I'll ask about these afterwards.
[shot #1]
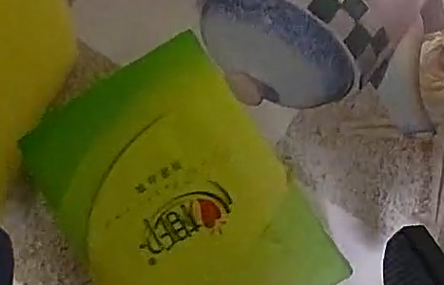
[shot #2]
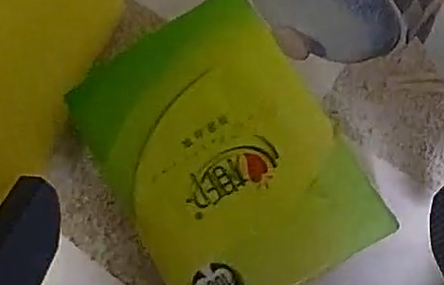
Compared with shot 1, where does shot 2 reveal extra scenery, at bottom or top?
Bottom

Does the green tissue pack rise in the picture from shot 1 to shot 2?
Yes

